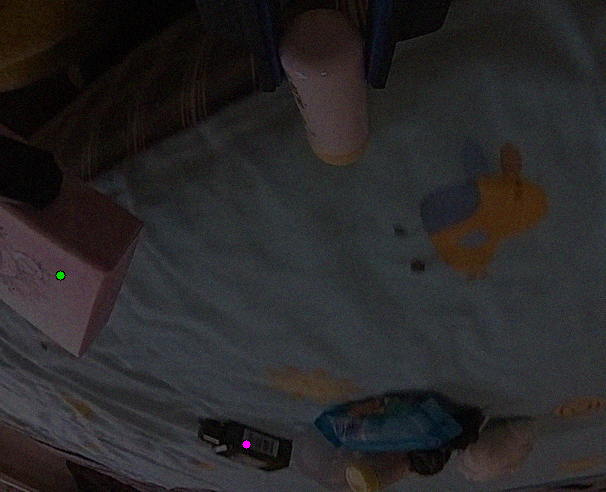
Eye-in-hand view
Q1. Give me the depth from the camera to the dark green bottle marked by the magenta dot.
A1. Looks like 39.5 centimetres.

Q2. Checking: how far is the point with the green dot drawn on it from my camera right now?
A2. Somewhere near 14.4 centimetres.

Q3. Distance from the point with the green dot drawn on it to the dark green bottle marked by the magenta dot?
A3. My estimate is 29.9 centimetres.

